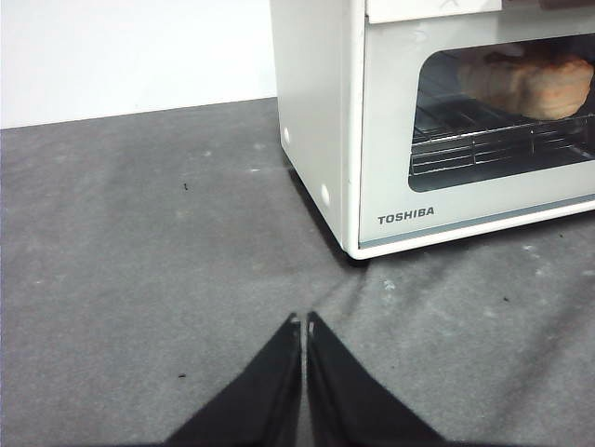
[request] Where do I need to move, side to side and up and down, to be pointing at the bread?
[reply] 168 millimeters to the right, 58 millimeters up
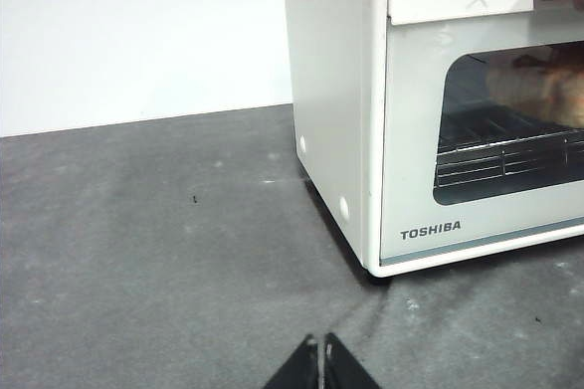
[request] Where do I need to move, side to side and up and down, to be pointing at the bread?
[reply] 167 millimeters to the right, 59 millimeters up
